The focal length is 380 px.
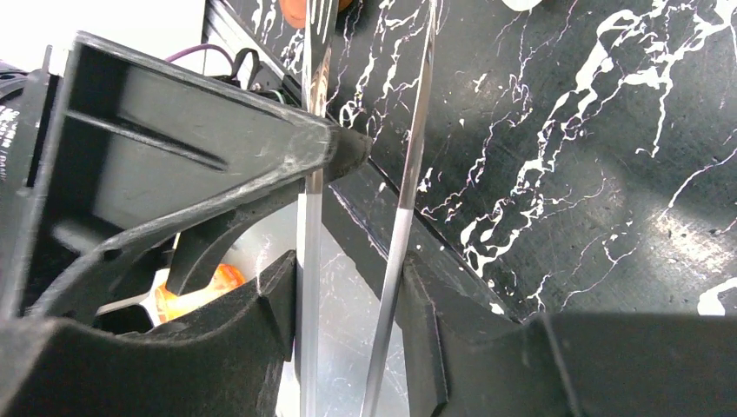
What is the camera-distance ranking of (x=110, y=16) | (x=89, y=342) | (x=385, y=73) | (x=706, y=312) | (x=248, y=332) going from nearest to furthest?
(x=89, y=342) < (x=248, y=332) < (x=706, y=312) < (x=385, y=73) < (x=110, y=16)

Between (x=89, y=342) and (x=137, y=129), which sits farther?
(x=137, y=129)

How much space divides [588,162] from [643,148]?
32mm

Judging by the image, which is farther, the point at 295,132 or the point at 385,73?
the point at 385,73

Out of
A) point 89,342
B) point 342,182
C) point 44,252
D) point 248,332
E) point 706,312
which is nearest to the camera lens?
point 89,342

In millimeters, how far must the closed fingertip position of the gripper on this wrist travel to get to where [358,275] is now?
324

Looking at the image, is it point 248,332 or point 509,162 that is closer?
point 248,332

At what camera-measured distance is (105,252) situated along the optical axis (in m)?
0.116

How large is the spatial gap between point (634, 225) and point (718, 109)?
77mm

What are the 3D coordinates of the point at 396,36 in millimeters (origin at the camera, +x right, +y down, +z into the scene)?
(27, -170, 363)

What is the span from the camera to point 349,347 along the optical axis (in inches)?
20.02

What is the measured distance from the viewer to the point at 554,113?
26.7 centimetres

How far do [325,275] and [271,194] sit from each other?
0.386 m

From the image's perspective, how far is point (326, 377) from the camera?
1.869 ft

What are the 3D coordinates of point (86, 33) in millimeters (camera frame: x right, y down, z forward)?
(-80, -51, 105)

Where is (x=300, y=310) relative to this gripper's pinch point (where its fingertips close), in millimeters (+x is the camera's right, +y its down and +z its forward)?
(-14, 14, -28)

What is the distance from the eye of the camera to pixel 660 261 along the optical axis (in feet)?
0.765

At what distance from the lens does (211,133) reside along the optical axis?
4.48 inches

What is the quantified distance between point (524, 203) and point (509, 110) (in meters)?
0.073

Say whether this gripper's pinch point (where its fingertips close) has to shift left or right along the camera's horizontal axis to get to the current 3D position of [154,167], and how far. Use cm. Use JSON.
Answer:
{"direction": "left", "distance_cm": 6.0}

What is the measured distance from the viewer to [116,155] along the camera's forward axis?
0.120 meters

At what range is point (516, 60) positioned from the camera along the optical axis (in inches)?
11.04

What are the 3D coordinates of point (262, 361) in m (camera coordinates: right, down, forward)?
(-0.024, 0.033, 0.083)

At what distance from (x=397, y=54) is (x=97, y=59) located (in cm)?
29.8

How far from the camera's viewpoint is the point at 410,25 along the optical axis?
1.141 ft

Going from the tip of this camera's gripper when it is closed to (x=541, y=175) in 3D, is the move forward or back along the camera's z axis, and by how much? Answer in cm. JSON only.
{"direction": "forward", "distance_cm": 13.2}

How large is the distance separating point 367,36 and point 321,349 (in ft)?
1.428
